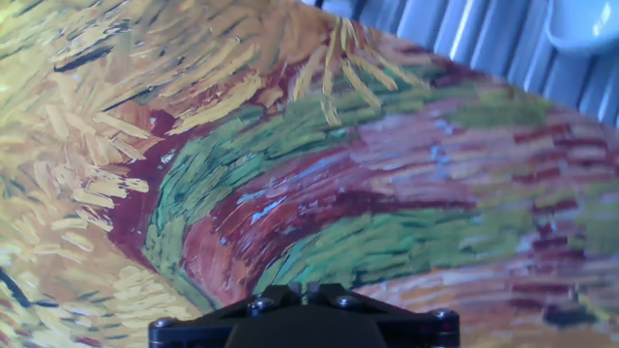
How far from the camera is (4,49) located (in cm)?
43.1

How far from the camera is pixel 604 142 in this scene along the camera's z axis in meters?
0.429

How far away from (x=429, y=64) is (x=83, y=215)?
1.210ft

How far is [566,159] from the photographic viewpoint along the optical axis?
16.86 inches

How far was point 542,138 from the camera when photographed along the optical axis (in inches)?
16.90

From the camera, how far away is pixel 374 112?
1.412ft

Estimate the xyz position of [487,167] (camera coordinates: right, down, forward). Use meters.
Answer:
(0.171, -0.002, 0.428)

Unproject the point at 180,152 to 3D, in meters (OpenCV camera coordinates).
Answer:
(-0.129, -0.017, 0.428)

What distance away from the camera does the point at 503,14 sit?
1.436ft

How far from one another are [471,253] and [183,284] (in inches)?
11.06

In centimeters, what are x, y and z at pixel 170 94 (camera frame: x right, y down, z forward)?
(-13.9, -7.5, 43.0)

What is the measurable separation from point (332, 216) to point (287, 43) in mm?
176

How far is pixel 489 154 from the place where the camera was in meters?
0.429

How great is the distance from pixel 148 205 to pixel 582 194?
42.3 cm

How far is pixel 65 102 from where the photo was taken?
1.408ft

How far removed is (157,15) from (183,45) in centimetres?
3.9

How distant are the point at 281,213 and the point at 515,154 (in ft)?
0.774

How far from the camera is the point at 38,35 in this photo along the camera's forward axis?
0.431 metres
